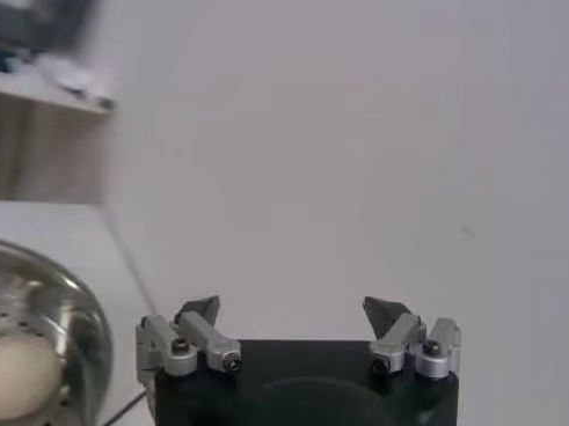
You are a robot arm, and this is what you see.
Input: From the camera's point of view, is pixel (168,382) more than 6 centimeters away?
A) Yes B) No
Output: A
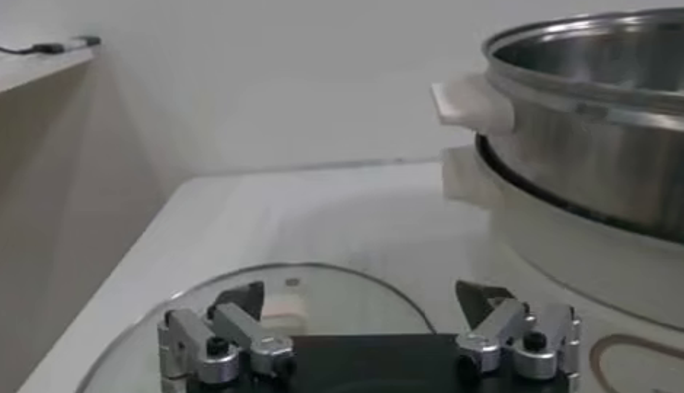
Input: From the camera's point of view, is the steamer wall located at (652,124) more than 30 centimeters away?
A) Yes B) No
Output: B
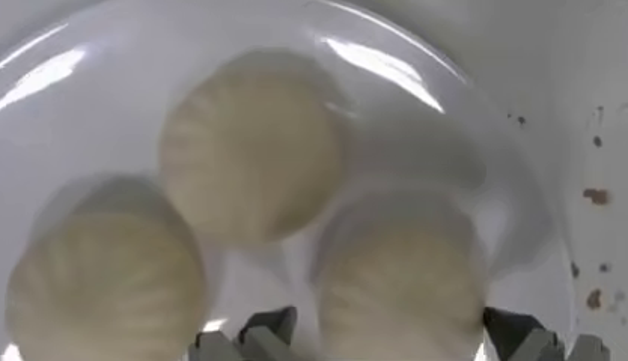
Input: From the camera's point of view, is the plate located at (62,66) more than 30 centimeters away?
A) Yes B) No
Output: B
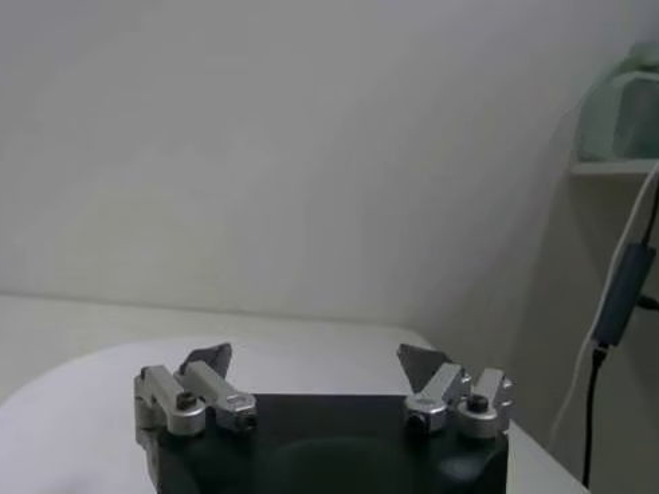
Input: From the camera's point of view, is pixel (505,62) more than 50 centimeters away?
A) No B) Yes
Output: B
